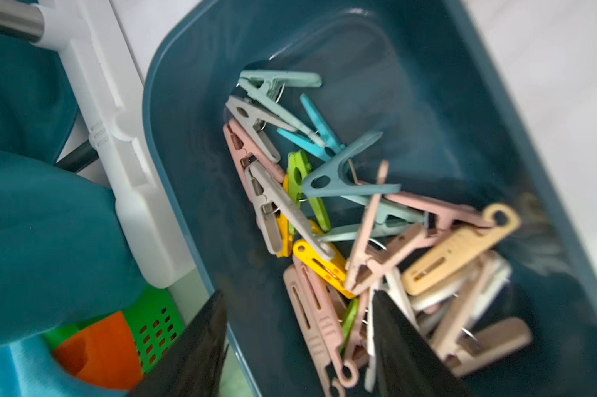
How should I move — left/right, up/down — so the gripper aims at the pin at (326, 182), in cm?
=> right: 1.6 cm, up: 0.5 cm
How far does the hand need to go straight ahead to be even with the pink clothespin at (447, 211), in cm?
=> 5.6 cm
What's the lateral misalignment of the pink clothespin at (447, 211) relative to the jaws, in cm?
=> right: 8.2 cm
What's the forward offset of the pin at (326, 182) from the fingertips along the tool axis, in cm?
=> 7.6 cm
